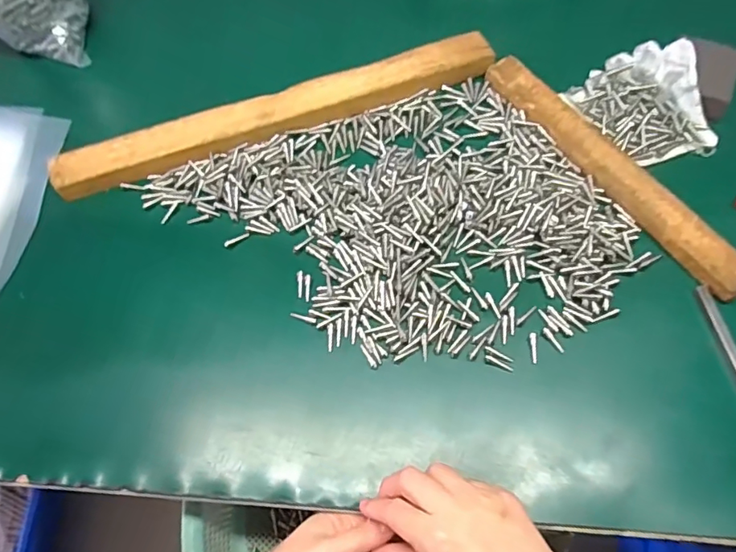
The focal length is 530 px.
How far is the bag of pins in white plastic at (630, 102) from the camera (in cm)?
49.9
